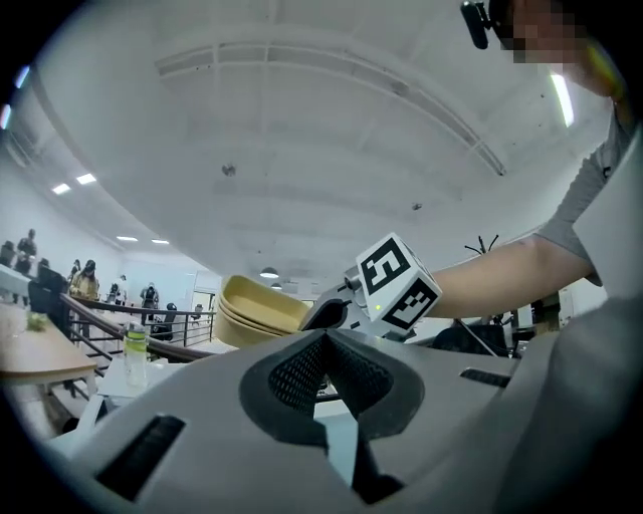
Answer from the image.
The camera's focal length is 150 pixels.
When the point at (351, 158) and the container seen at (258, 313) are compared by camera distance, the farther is the point at (351, 158).
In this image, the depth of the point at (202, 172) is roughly 2.20 m.
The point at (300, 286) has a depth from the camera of 6.98 m.
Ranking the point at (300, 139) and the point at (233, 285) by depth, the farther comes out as the point at (300, 139).
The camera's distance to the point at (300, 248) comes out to 4.95 m.
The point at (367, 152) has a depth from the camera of 2.17 m.
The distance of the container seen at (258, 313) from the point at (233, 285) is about 0.07 m.
